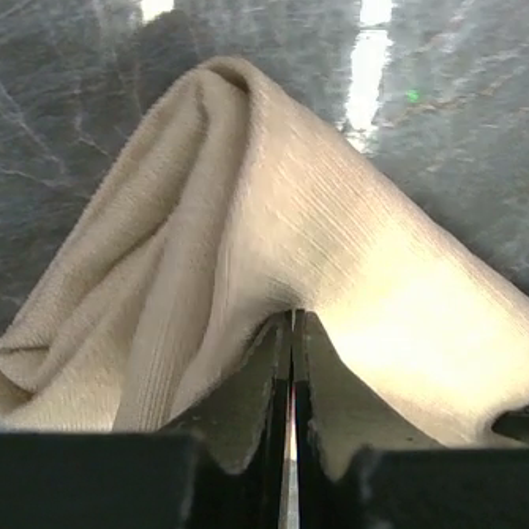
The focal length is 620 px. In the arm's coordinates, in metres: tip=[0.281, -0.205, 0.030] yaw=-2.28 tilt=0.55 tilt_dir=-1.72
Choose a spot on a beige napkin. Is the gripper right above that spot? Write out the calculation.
Beige napkin: pixel (236, 215)
Going straight down, the gripper lands at: (254, 278)
Gap right in the image ≈ -0.015 m
Gap up in the image ≈ 0.039 m
Image right, in the arm's axes = (cos(yaw), sin(yaw)) = (cos(-2.28), sin(-2.28)) = (-0.651, -0.759)
Image up, in the arm's axes = (-sin(yaw), cos(yaw)) = (0.759, -0.651)
Move = gap right × image right + gap up × image up = -0.015 × (-0.651, -0.759) + 0.039 × (0.759, -0.651) = (0.039, -0.014) m
Goal = tip + move = (0.281, -0.205) + (0.039, -0.014) = (0.320, -0.219) m
Distance to move = √(0.039² + (-0.014)²) = 0.041 m
Lined up (within 0.02 m)? 0.041 ≥ 0.02, so no
